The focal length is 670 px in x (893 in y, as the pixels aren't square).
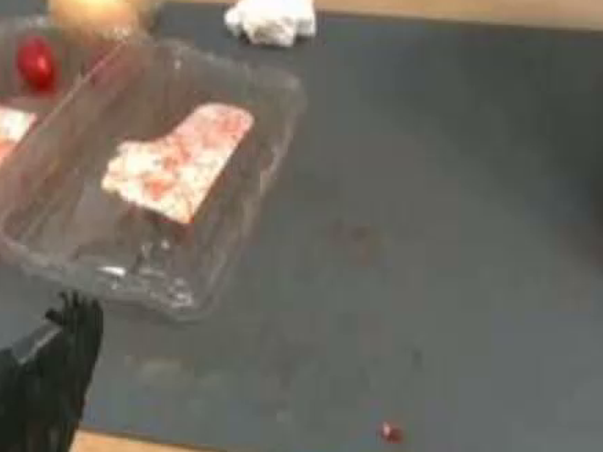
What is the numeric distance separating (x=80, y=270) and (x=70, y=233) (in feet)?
0.099

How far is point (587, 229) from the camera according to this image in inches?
13.48

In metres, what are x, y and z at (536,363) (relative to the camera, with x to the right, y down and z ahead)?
(0.098, 0.043, 0.273)

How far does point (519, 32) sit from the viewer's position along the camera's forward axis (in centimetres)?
54.5

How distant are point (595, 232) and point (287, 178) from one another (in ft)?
0.547

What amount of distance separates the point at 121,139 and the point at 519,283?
23.7 cm

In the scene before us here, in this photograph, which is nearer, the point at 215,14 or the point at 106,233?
the point at 106,233

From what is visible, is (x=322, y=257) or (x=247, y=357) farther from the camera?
(x=322, y=257)

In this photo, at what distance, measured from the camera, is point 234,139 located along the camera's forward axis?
41.5cm

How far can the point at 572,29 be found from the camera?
54.7 centimetres

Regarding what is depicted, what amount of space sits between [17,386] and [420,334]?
213 millimetres

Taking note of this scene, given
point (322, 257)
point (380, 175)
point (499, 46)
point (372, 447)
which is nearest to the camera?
point (372, 447)

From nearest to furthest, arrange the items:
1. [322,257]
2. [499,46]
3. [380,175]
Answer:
[322,257], [380,175], [499,46]

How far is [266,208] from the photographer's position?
36.3 centimetres

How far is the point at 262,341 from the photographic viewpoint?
0.288m

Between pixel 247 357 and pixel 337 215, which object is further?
pixel 337 215

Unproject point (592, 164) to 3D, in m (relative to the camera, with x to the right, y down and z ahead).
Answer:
(0.170, -0.027, 0.389)

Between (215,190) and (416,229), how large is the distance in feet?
0.367

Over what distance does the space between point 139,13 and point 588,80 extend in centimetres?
33.6

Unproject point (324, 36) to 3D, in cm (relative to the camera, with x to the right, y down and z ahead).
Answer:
(1.8, -11.1, 54.5)

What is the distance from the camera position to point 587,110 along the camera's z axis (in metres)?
0.440

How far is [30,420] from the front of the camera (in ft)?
0.331

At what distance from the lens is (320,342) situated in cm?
28.6
